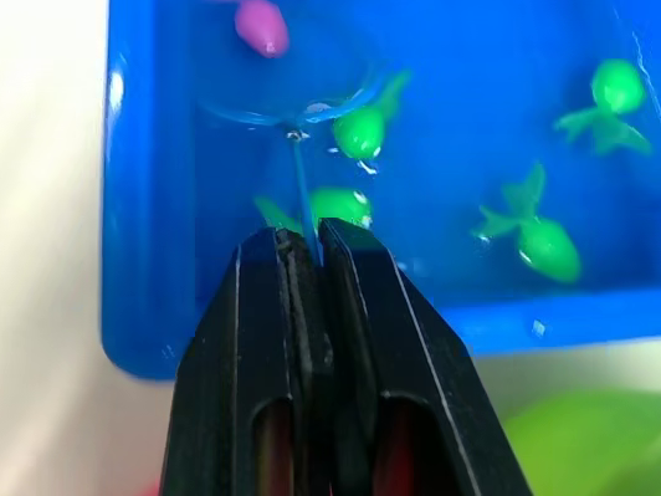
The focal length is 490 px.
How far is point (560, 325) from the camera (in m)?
0.097
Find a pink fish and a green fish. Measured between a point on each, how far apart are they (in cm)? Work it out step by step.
Pink fish: at (259, 22), depth ~ 16.8 cm
Green fish: at (358, 132), depth ~ 16.2 cm
Difference across the image ~ 5.1 cm
Depth difference = 16.8 - 16.2 = 0.6 cm
Distance = sqrt(difference across the image**2 + depth difference**2) = sqrt(5.1**2 + 0.6**2) = 5.1 cm
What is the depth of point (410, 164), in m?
0.170
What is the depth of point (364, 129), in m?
0.162
